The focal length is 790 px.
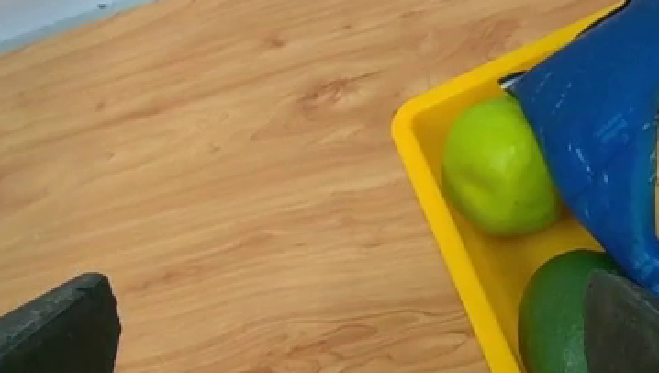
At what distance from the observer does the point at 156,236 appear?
1.759 ft

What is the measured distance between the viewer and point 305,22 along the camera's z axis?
584 mm

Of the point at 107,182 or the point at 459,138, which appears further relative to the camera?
the point at 107,182

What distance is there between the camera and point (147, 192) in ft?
1.835

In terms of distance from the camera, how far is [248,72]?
1.906ft

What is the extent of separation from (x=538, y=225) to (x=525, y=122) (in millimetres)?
56

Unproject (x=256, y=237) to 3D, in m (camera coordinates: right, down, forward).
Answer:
(-0.047, 0.033, 0.506)

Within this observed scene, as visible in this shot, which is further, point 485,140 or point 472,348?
point 472,348

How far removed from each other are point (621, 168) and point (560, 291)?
6.1 centimetres

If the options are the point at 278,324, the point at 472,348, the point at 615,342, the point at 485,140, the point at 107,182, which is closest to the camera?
the point at 615,342

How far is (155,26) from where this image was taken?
2.114ft

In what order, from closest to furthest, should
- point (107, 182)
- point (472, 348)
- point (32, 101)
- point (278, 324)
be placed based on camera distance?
1. point (472, 348)
2. point (278, 324)
3. point (107, 182)
4. point (32, 101)

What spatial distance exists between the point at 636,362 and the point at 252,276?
0.388m

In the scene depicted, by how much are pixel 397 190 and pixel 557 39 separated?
0.431 feet

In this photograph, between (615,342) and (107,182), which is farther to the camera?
(107,182)

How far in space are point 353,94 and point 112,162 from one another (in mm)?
188

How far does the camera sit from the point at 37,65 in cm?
67.6

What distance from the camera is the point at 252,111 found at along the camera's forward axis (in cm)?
56.0

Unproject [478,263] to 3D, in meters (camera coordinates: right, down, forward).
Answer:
(0.079, 0.041, 0.416)

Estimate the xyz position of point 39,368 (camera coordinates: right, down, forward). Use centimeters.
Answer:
(-4.1, 2.6, 11.2)

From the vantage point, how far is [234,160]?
1.785 feet

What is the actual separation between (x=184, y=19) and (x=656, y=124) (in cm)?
41.8

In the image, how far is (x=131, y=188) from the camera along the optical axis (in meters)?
0.566
